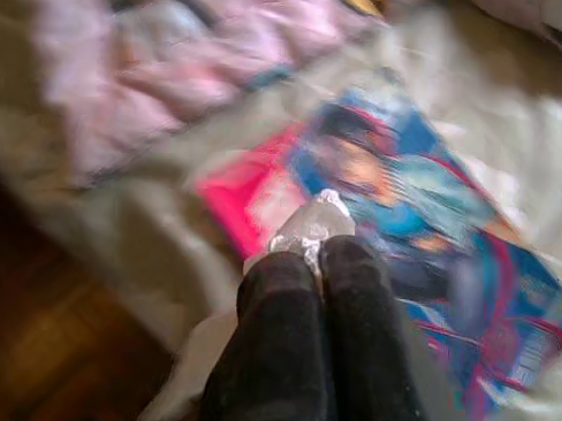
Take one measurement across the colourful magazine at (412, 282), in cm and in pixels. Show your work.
True span ≈ 21.3 cm
Endpoints: (289, 128), (505, 399)
Span in pixels = √((505 - 289)² + (399 - 128)²) = 347 px
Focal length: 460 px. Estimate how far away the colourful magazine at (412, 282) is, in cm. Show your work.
Distance from the camera = focal length · true span / span in pixels = 460 · 21.3 / 347 = 28.2 cm
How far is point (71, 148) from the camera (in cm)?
27.8
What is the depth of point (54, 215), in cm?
32.0
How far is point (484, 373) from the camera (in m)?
0.276
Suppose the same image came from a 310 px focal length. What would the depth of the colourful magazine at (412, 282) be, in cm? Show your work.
Distance from the camera = focal length · true span / span in pixels = 310 · 21.3 / 347 = 19.0 cm
